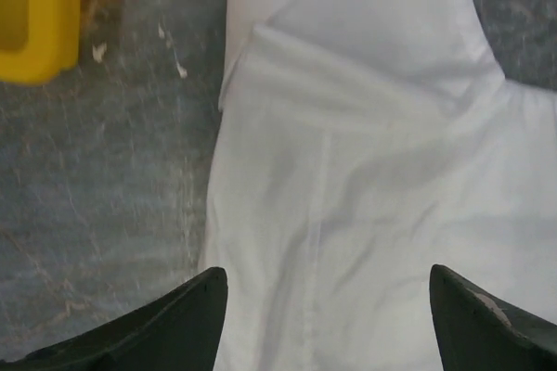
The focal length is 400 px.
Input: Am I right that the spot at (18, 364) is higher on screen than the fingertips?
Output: no
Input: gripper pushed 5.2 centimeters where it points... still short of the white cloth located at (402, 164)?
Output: yes
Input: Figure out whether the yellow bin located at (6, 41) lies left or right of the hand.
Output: left
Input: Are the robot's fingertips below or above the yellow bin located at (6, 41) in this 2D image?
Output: below
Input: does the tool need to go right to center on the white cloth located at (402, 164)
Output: yes
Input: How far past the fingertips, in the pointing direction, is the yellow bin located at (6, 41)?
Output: 138 millimeters
